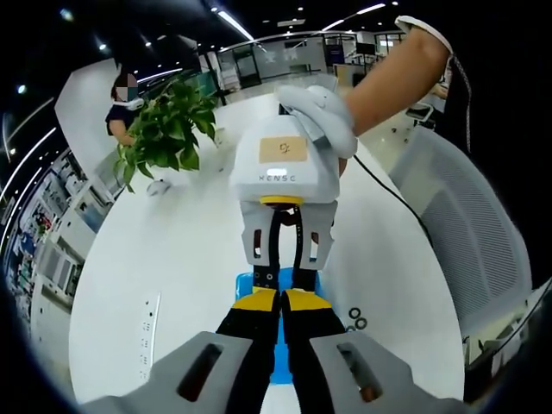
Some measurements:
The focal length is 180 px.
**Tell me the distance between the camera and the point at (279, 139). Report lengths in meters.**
0.096

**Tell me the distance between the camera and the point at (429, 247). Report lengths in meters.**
0.261

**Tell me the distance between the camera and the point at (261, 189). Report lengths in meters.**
0.096

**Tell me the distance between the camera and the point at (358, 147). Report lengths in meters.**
0.528

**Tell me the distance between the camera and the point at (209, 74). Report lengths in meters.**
1.242

